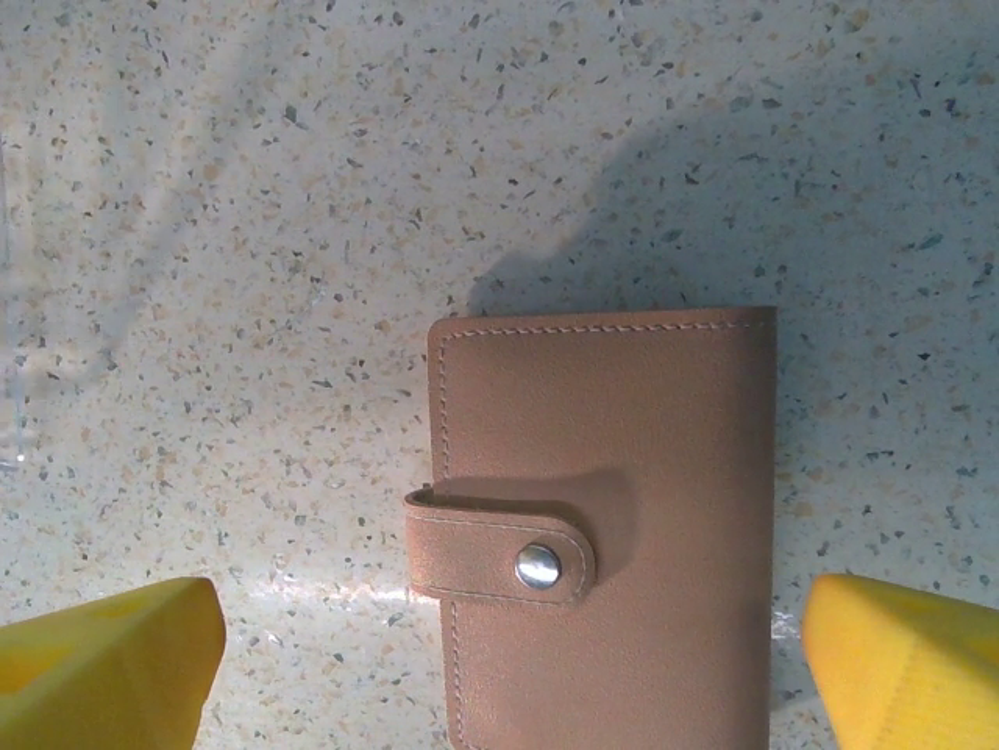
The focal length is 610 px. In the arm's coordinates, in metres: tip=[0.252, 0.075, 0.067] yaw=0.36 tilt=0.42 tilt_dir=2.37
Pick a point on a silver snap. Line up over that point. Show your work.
Silver snap: at (539, 569)
Going straight down, the gripper lands at: (541, 534)
Error right in the image: about -0.001 m
Error up in the image: about -0.007 m
Image right, in the arm's axes = (cos(yaw), sin(yaw)) = (cos(0.36), sin(0.36)) = (0.936, 0.352)
Image up, in the arm's axes = (-sin(yaw), cos(yaw)) = (-0.352, 0.936)
Move = error right * image right + error up * image up = -0.001 * (0.936, 0.352) + (-0.007) * (-0.352, 0.936) = (0.002, -0.007) m
New position = tip + move = (0.252, 0.075) + (0.002, -0.007) = (0.254, 0.068) m
Length of the move = sqrt(0.002^2 + (-0.007)^2) = 0.007 m
Lined up before moving (within 0.02 m)? 0.007 < 0.02, so yes
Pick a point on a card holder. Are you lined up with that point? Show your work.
Card holder: at (590, 527)
Going straight down, the gripper lands at: (541, 534)
Error right in the image: about 0.010 m
Error up in the image: about 0.001 m
Image right, in the arm's axes = (cos(yaw), sin(yaw)) = (cos(0.36), sin(0.36)) = (0.936, 0.352)
Image up, in the arm's axes = (-sin(yaw), cos(yaw)) = (-0.352, 0.936)
Move = error right * image right + error up * image up = 0.010 * (0.936, 0.352) + 0.001 * (-0.352, 0.936) = (0.009, 0.004) m
New position = tip + move = (0.252, 0.075) + (0.009, 0.004) = (0.261, 0.079) m
Length of the move = sqrt(0.009^2 + 0.004^2) = 0.010 m
Lined up (within 0.02 m)? 0.010 < 0.02, so yes
